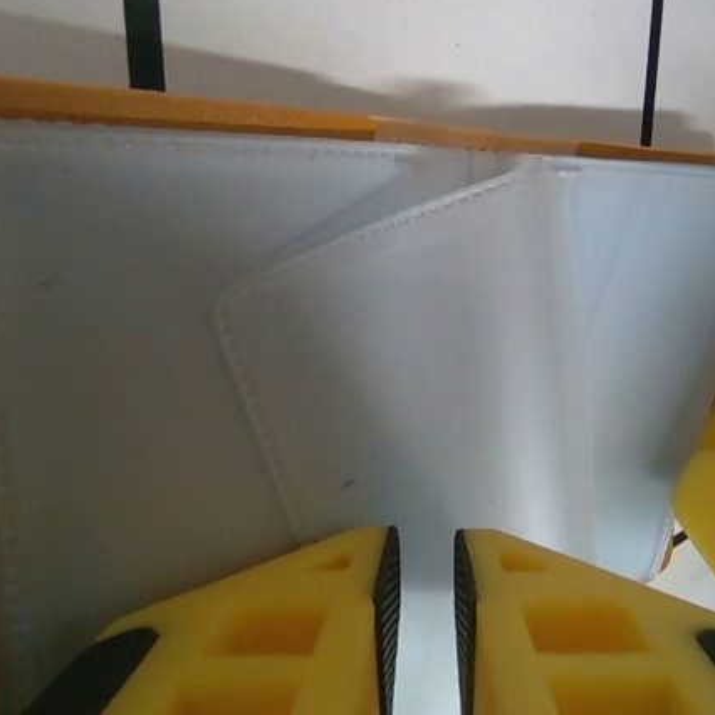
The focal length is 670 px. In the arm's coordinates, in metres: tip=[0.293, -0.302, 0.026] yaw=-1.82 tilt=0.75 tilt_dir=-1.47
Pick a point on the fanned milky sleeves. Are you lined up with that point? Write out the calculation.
Fanned milky sleeves: pixel (390, 331)
Going straight down, the gripper lands at: (416, 550)
Error right in the image ≈ -0.004 m
Error up in the image ≈ 0.033 m
Image right, in the arm's axes = (cos(yaw), sin(yaw)) = (cos(-1.82), sin(-1.82)) = (-0.247, -0.969)
Image up, in the arm's axes = (-sin(yaw), cos(yaw)) = (0.969, -0.247)
Move = error right × image right + error up × image up = -0.004 × (-0.247, -0.969) + 0.033 × (0.969, -0.247) = (0.033, -0.004) m
New position = tip + move = (0.293, -0.302) + (0.033, -0.004) = (0.326, -0.306) m
Length of the move = √(0.033² + (-0.004)²) = 0.033 m
Lined up (within 0.02 m)? 0.033 ≥ 0.02, so no
